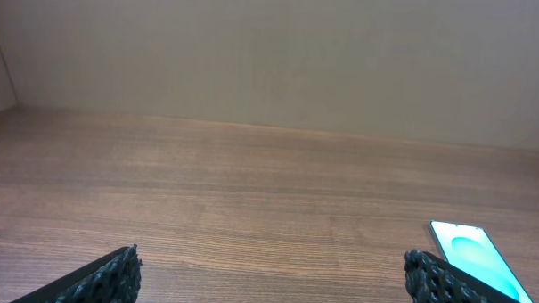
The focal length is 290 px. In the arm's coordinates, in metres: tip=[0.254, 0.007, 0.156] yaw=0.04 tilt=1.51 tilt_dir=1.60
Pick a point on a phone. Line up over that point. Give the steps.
Phone: pixel (469, 250)
Spot straight below the gripper: below the picture
Offset right in the picture ≈ 0.244 m
Offset up in the picture ≈ 0.177 m
Picture right, in the arm's axes = (cos(yaw), sin(yaw)) = (cos(0.04), sin(0.04)) = (0.999, 0.040)
Picture up, in the arm's axes = (-sin(yaw), cos(yaw)) = (-0.040, 0.999)
Move = offset right × picture right + offset up × picture up = 0.244 × (0.999, 0.040) + 0.177 × (-0.040, 0.999) = (0.237, 0.187) m
Goal = tip + move = (0.254, 0.007) + (0.237, 0.187) = (0.491, 0.194) m
Length of the move = √(0.237² + 0.187²) = 0.302 m
Already lined up (within 0.02 m)? 0.302 ≥ 0.02, so no
